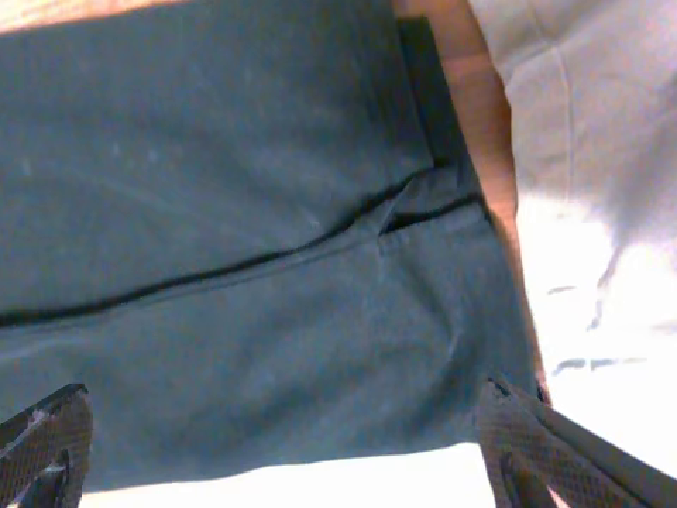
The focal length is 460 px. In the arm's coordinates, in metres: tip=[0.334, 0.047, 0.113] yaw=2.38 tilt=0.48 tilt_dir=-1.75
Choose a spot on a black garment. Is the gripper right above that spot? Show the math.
Black garment: pixel (158, 185)
Going straight down, the gripper lands at: (355, 318)
Gap right in the picture ≈ -0.105 m
Gap up in the picture ≈ 0.065 m
Picture right, in the arm's axes = (cos(yaw), sin(yaw)) = (cos(2.38), sin(2.38)) = (-0.724, 0.690)
Picture up, in the arm's axes = (-sin(yaw), cos(yaw)) = (-0.690, -0.724)
Move = gap right × picture right + gap up × picture up = -0.105 × (-0.724, 0.690) + 0.065 × (-0.690, -0.724) = (0.031, -0.120) m
Target = tip + move = (0.334, 0.047) + (0.031, -0.120) = (0.365, -0.073) m
Distance to move = √(0.031² + (-0.120)²) = 0.124 m
Lined up (within 0.02 m)? 0.124 ≥ 0.02, so no
